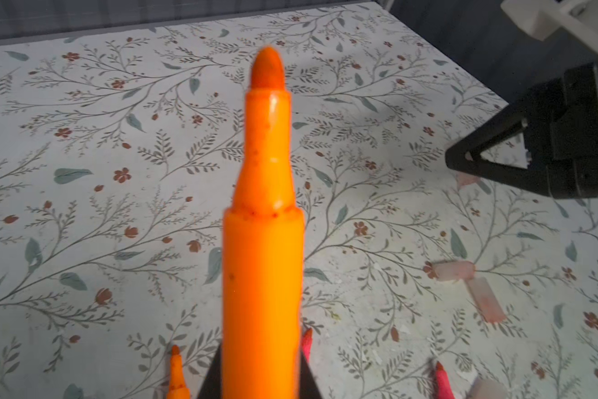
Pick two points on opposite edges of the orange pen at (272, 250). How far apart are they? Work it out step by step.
Physical span ~ 1.4 cm
Edge pixels: (223, 250), (303, 251)
Span in the image = sqrt((303 - 223)**2 + (251 - 250)**2) = 80 px
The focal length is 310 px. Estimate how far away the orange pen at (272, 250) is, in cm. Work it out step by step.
Depth = focal length * physical span / span in the image = 310 * 1.4 / 80 = 5.4 cm
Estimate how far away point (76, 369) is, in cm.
20.5
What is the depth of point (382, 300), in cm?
27.2
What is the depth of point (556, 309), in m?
0.297
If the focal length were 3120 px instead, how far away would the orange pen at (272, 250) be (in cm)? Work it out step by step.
Depth = focal length * physical span / span in the image = 3120 * 1.4 / 80 = 54.6 cm
